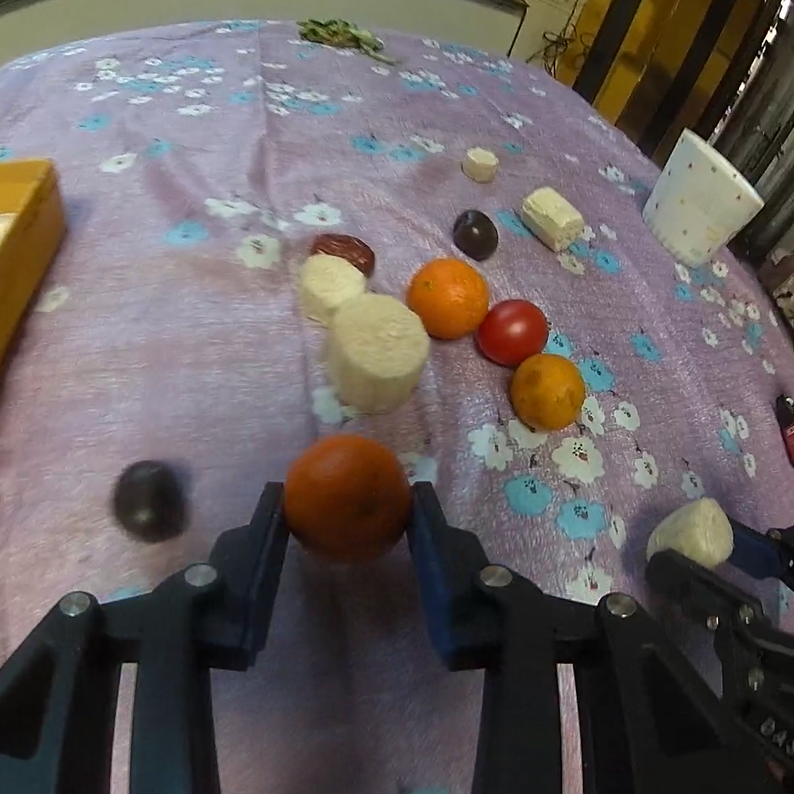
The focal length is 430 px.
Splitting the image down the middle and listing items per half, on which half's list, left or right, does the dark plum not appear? right
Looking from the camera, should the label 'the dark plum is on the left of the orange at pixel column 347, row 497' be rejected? no
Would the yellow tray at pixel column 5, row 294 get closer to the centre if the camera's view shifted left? yes
